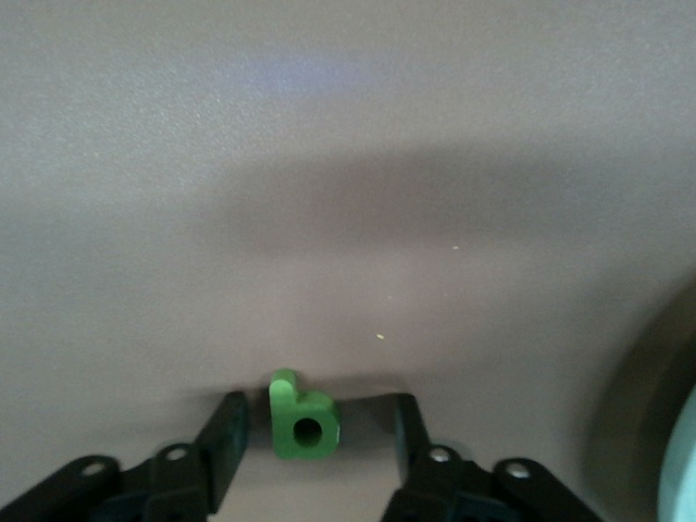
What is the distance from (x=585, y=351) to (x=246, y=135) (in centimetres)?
13.6

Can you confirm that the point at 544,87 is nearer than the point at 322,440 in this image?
Yes

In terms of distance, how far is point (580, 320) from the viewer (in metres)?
0.145

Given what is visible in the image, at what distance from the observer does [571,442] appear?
0.512 ft

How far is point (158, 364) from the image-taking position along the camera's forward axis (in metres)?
0.148

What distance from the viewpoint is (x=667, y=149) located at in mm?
131

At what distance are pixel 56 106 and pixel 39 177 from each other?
2.3cm

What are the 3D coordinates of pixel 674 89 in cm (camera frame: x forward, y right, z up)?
(12.7, 9.9, 5.3)

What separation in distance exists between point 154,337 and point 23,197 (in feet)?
0.201

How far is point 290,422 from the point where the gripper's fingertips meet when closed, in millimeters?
22

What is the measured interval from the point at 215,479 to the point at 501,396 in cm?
10.0

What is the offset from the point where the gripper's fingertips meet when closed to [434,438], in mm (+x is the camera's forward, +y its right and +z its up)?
(-8, 42, -6)

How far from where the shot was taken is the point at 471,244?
13.8 cm

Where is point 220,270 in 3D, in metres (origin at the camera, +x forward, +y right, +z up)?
(0.140, -0.043, -0.002)

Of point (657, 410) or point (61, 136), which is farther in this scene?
point (657, 410)

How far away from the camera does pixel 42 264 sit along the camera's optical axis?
140 mm

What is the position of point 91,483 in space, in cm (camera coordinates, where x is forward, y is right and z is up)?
(10.1, -6.3, -5.3)

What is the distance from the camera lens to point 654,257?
14.0 centimetres

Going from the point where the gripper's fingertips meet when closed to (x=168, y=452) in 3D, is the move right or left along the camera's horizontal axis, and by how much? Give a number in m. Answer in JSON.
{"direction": "left", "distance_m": 0.039}

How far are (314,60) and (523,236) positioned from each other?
8.6 cm

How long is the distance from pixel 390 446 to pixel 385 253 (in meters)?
0.074

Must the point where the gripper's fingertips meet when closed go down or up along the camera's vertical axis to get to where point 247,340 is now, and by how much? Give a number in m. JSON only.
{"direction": "up", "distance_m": 0.033}

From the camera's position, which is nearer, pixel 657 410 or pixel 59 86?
pixel 59 86

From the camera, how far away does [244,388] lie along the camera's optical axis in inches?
5.94

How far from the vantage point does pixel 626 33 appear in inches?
4.85
